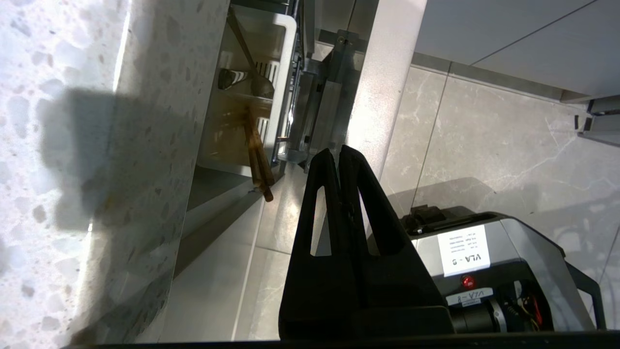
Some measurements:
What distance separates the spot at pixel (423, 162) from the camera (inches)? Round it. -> I'd estimate 36 in.
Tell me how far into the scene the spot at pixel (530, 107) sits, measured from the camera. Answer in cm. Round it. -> Maybe 87 cm.
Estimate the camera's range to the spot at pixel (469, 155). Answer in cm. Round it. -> I'd say 90 cm.
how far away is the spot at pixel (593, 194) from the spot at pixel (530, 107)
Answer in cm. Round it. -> Estimated: 32 cm.
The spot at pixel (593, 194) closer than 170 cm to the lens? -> yes
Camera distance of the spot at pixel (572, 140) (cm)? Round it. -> 89 cm or so.
